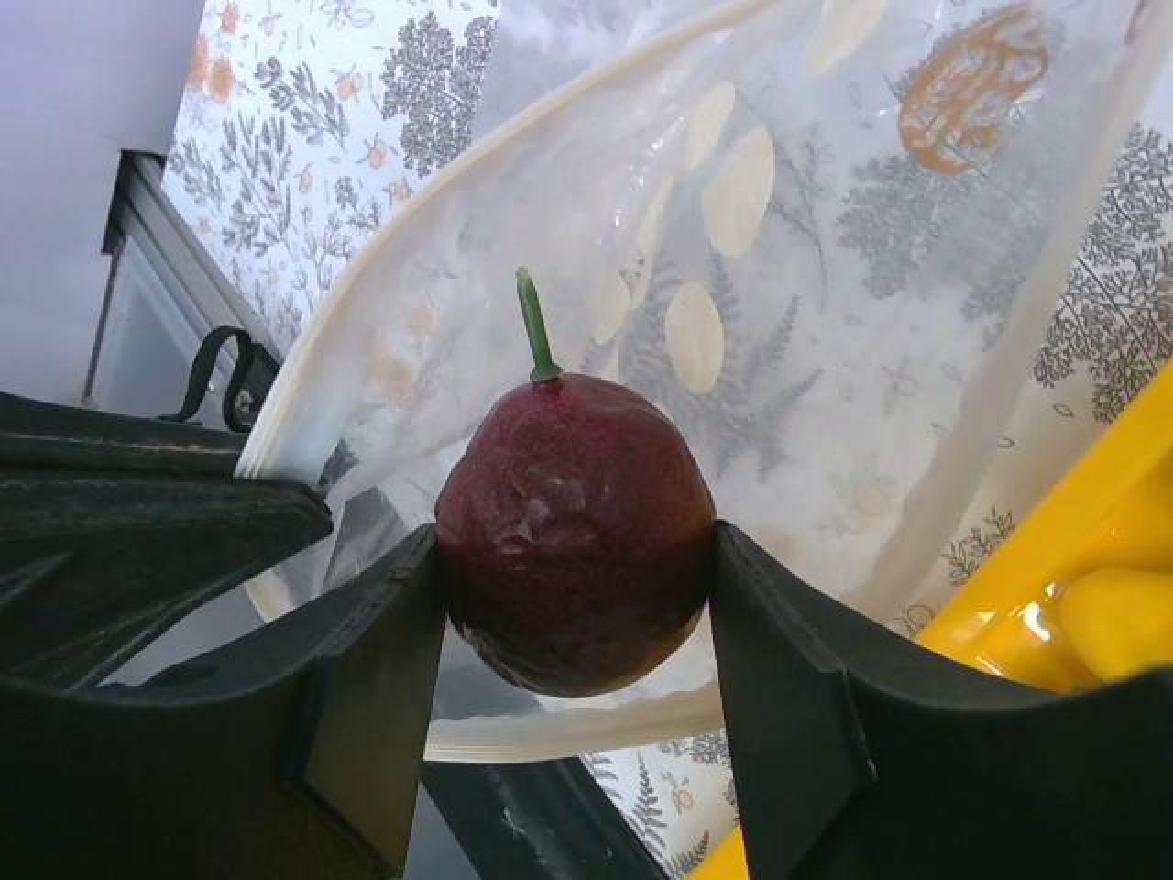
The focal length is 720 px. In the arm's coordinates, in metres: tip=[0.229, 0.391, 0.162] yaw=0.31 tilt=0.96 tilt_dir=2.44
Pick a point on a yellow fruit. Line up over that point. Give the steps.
Yellow fruit: pixel (1113, 609)
Where the gripper would land: (823, 468)
Error right in the picture ≈ 0.089 m
Error up in the picture ≈ -0.026 m
Picture right, in the arm's axes = (cos(yaw), sin(yaw)) = (cos(0.31), sin(0.31)) = (0.952, 0.305)
Picture up, in the arm's axes = (-sin(yaw), cos(yaw)) = (-0.305, 0.952)
Move = error right * picture right + error up * picture up = 0.089 * (0.952, 0.305) + (-0.026) * (-0.305, 0.952) = (0.093, 0.002) m
Target = tip + move = (0.229, 0.391) + (0.093, 0.002) = (0.322, 0.393) m
Distance to move = sqrt(0.093^2 + 0.002^2) = 0.093 m
Already lined up (within 0.02 m)? 0.093 >= 0.02, so no
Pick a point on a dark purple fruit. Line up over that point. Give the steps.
Dark purple fruit: pixel (576, 517)
Where the gripper would land: (823, 468)
Error right in the picture ≈ 0.018 m (as if seen from straight overhead; perspective puts the point's pixel left of the landing spot)
Error up in the picture ≈ 0.011 m (as if seen from straight overhead; perspective puts the point's pixel below the landing spot)
Picture right, in the arm's axes = (cos(yaw), sin(yaw)) = (cos(0.31), sin(0.31)) = (0.952, 0.305)
Picture up, in the arm's axes = (-sin(yaw), cos(yaw)) = (-0.305, 0.952)
Move = error right * picture right + error up * picture up = 0.018 * (0.952, 0.305) + 0.011 * (-0.305, 0.952) = (0.014, 0.016) m
Target = tip + move = (0.229, 0.391) + (0.014, 0.016) = (0.243, 0.407) m
Distance to move = sqrt(0.014^2 + 0.016^2) = 0.021 m
Already lined up (within 0.02 m)? 0.021 >= 0.02, so no
